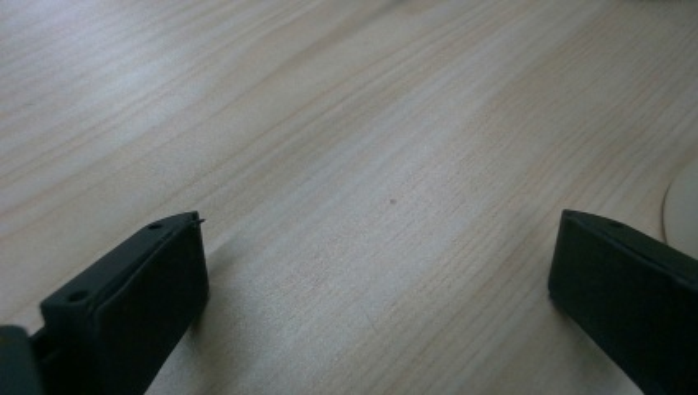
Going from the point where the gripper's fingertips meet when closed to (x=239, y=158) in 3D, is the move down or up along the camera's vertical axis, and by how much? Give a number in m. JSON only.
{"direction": "up", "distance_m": 0.020}

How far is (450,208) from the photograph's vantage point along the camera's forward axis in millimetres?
109

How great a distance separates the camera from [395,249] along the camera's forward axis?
0.339ft

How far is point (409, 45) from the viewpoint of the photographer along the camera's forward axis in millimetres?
141

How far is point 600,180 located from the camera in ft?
0.38

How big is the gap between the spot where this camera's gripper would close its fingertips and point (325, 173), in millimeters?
23

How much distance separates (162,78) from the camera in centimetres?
13.3

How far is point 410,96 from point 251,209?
69 millimetres

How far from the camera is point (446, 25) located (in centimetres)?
14.7

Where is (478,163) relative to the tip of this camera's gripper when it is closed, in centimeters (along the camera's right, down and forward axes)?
(3.3, -1.9, 0.3)

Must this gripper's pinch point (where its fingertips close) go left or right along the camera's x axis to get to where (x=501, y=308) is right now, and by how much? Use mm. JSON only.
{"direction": "right", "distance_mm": 32}

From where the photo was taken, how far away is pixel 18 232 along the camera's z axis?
10.5 centimetres

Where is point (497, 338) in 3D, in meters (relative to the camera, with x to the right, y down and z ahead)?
(0.039, 0.037, 0.093)

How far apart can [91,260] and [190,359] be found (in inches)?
1.65

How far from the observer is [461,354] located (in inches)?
3.58

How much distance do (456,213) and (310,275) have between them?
48 millimetres

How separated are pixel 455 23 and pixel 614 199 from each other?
9.0 centimetres

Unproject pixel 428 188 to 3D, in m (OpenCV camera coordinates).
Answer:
(0.025, -0.003, 0.112)

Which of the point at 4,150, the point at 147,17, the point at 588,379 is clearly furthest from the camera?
the point at 147,17

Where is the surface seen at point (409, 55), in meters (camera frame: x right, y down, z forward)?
(0.023, -0.056, 0.139)

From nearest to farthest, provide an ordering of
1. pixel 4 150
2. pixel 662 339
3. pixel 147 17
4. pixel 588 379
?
pixel 662 339
pixel 588 379
pixel 4 150
pixel 147 17

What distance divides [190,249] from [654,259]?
0.293ft

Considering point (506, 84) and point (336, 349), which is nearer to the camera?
point (336, 349)

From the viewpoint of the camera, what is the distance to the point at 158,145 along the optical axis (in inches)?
4.69

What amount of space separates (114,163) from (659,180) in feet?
0.58

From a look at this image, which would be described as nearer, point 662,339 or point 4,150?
point 662,339

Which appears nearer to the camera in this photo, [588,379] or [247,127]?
[588,379]
